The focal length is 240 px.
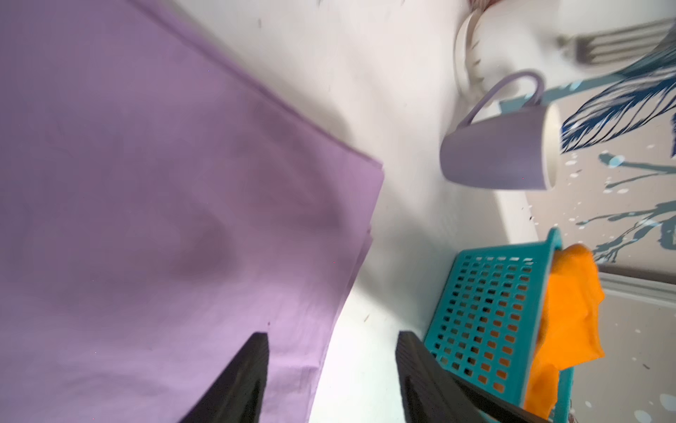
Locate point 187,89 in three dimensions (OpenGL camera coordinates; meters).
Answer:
(-0.079, 0.059, -0.126)

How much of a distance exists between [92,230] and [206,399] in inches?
3.70

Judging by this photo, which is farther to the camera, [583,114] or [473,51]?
[583,114]

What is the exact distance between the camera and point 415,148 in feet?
0.876

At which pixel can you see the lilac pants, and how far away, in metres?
(146, 183), 0.117 metres

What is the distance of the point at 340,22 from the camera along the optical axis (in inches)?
7.57

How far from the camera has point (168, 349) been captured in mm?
126

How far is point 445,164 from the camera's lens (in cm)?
29.7

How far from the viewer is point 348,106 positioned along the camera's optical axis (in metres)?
0.200

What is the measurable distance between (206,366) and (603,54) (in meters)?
0.374

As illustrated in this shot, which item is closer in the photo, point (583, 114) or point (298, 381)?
point (298, 381)

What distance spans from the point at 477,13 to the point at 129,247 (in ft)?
1.407

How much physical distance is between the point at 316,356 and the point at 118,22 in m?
0.225

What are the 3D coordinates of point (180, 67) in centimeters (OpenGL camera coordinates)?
(-8.1, 6.9, -12.4)

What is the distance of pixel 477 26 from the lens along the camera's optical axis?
0.295 metres

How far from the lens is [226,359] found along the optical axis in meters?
0.145

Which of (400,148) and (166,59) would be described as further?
(400,148)

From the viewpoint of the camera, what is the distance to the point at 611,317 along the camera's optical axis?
629mm
